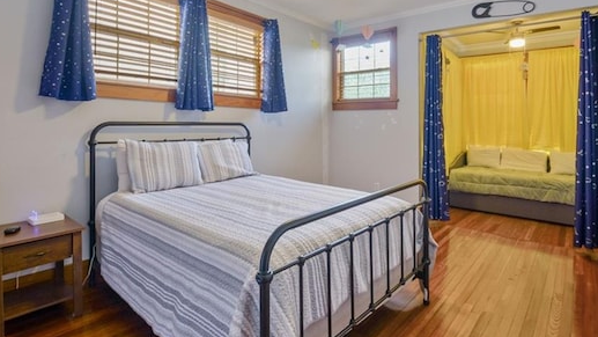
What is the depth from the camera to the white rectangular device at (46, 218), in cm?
220.7
